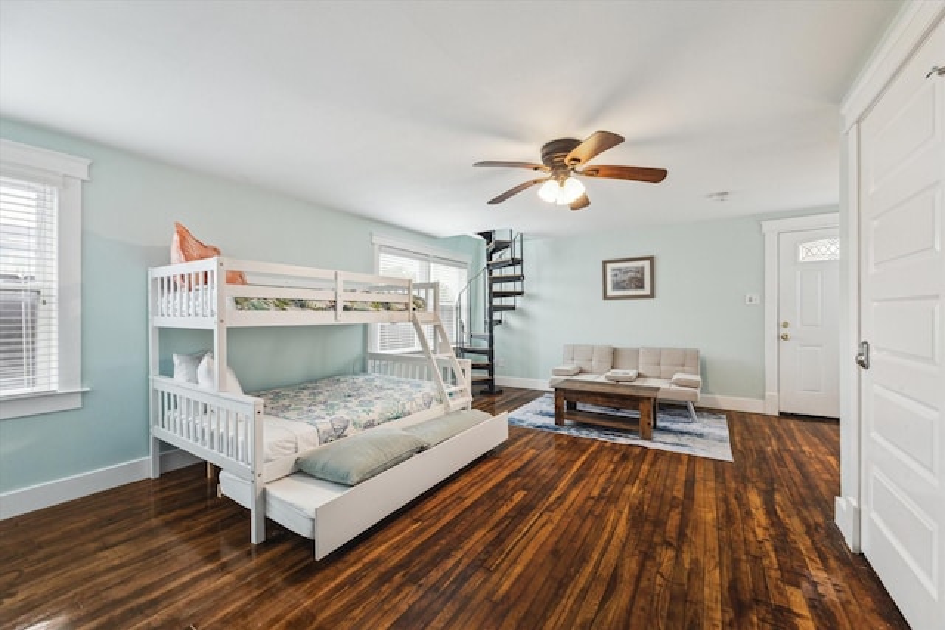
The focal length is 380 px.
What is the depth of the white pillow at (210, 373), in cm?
240.6
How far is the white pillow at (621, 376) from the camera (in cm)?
428.5
